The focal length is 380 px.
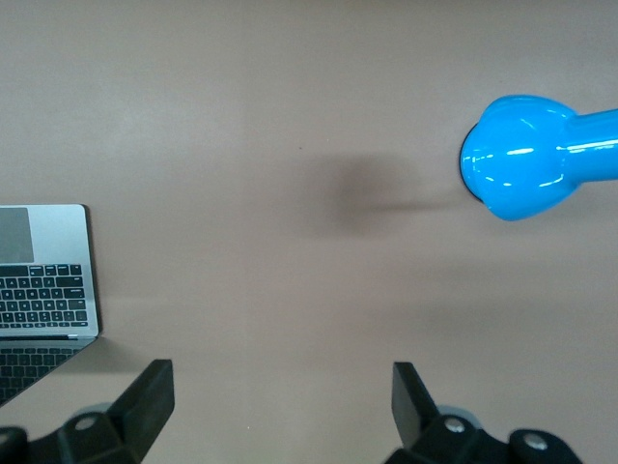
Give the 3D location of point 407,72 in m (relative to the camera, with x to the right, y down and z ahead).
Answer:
(0.140, -0.236, 0.544)

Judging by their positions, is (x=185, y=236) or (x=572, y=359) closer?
(x=185, y=236)

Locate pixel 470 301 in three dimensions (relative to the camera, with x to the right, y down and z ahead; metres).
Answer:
(0.256, 0.108, 0.597)

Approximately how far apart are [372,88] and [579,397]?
2.017ft

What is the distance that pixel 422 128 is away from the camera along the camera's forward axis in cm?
55.6

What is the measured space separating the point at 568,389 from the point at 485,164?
1.663ft

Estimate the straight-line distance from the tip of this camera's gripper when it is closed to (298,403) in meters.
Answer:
0.507

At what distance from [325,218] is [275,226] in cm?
7.8

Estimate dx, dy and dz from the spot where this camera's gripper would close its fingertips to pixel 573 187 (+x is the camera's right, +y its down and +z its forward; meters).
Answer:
(0.228, -0.098, 0.144)

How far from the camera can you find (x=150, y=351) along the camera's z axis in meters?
0.601

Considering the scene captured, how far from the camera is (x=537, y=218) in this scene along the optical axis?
57.9 centimetres

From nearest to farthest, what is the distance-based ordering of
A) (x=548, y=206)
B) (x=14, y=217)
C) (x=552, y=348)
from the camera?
(x=548, y=206) → (x=14, y=217) → (x=552, y=348)

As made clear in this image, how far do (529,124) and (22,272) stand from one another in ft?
2.278

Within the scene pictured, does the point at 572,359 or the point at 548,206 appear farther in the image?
the point at 572,359

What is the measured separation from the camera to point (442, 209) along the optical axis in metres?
0.575

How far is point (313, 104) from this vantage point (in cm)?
54.9

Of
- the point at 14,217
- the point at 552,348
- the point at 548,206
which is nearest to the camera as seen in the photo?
the point at 548,206

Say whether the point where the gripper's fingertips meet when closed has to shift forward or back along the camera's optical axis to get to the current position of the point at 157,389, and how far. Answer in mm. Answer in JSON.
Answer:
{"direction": "back", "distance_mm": 29}

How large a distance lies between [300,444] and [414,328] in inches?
10.92

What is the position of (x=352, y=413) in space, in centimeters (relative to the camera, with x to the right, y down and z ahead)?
(6.9, 30.1, 62.3)

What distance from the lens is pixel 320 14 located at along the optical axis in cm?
53.1

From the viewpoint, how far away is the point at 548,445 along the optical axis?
9.2 centimetres

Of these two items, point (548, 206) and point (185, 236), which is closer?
point (548, 206)

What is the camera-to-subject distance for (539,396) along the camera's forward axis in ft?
2.046

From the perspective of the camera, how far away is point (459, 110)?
0.553m

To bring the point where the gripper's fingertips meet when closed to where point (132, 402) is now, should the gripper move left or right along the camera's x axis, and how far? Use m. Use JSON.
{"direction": "left", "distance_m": 0.045}

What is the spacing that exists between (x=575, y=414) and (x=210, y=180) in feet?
2.353
